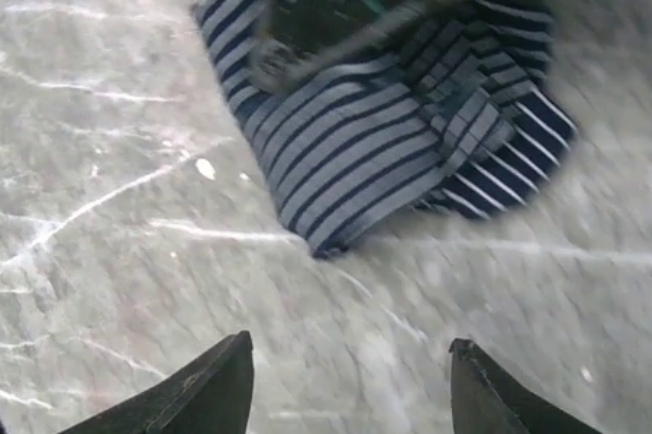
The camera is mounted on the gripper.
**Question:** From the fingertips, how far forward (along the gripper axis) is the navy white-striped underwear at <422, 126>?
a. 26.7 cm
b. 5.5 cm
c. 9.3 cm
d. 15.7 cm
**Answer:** c

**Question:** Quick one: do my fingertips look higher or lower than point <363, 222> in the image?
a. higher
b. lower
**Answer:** b

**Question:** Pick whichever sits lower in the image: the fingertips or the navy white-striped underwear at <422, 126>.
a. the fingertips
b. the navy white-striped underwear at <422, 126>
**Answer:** a

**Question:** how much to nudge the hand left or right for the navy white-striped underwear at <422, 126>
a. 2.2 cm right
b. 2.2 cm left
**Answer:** a

